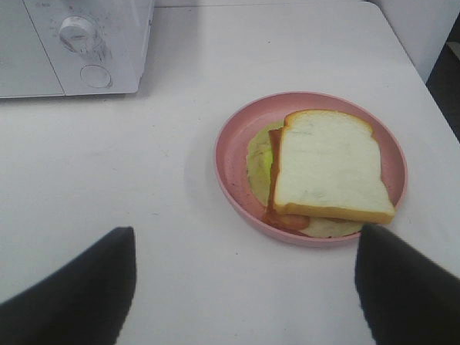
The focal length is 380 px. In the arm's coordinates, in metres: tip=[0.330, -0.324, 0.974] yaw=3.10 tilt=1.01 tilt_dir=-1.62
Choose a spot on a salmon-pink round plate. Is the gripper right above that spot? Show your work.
Salmon-pink round plate: pixel (232, 148)
Spot straight below the gripper: below the image
Gap right in the image ≈ -0.006 m
Gap up in the image ≈ 0.228 m
Image right, in the arm's axes = (cos(yaw), sin(yaw)) = (cos(3.10), sin(3.10)) = (-0.999, 0.042)
Image up, in the arm's axes = (-sin(yaw), cos(yaw)) = (-0.042, -0.999)
Move = gap right × image right + gap up × image up = -0.006 × (-0.999, 0.042) + 0.228 × (-0.042, -0.999) = (-0.004, -0.228) m
Goal = tip + move = (0.330, -0.324) + (-0.004, -0.228) = (0.326, -0.552) m
Length of the move = √((-0.004)² + (-0.228)²) = 0.228 m
Lined up (within 0.02 m)? 0.228 ≥ 0.02, so no
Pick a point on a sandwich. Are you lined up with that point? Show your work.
Sandwich: pixel (327, 169)
Spot straight below the gripper: below the image
Gap right in the image ≈ 0.088 m
Gap up in the image ≈ 0.168 m
Image right, in the arm's axes = (cos(yaw), sin(yaw)) = (cos(3.10), sin(3.10)) = (-0.999, 0.042)
Image up, in the arm's axes = (-sin(yaw), cos(yaw)) = (-0.042, -0.999)
Move = gap right × image right + gap up × image up = 0.088 × (-0.999, 0.042) + 0.168 × (-0.042, -0.999) = (-0.095, -0.164) m
Goal = tip + move = (0.330, -0.324) + (-0.095, -0.164) = (0.235, -0.488) m
Length of the move = √((-0.095)² + (-0.164)²) = 0.190 m
Lined up (within 0.02 m)? 0.190 ≥ 0.02, so no
